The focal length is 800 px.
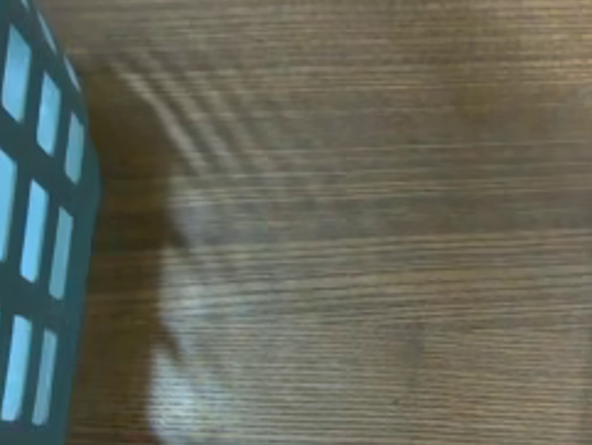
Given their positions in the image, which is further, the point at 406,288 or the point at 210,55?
the point at 210,55

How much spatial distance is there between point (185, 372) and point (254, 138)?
0.089m

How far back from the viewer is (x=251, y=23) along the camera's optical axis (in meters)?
0.323

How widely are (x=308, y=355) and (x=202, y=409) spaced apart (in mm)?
40

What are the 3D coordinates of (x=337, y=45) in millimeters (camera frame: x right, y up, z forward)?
(17, 69, 314)

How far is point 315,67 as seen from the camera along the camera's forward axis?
312mm

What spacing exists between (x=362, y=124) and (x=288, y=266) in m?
0.061

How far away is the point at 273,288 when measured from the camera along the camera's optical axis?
0.288m

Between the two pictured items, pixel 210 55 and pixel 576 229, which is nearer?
pixel 576 229

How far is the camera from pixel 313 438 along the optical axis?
10.66 inches

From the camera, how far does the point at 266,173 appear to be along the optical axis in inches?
11.90

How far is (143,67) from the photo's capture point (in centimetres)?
32.4

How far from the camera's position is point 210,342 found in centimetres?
28.6

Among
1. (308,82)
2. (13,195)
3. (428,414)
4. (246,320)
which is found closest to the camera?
(13,195)

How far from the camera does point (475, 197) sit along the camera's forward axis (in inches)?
11.26

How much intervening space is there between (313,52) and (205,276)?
96mm

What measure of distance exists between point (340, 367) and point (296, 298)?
0.096 ft

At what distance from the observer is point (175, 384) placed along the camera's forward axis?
0.284m

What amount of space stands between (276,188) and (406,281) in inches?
2.35

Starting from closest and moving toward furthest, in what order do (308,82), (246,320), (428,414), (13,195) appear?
1. (13,195)
2. (428,414)
3. (246,320)
4. (308,82)

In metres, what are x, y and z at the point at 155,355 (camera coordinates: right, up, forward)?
(-0.047, -0.046, 0.288)

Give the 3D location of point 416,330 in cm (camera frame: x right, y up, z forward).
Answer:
(4.2, -3.8, 27.6)

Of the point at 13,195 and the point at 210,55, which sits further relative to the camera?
the point at 210,55
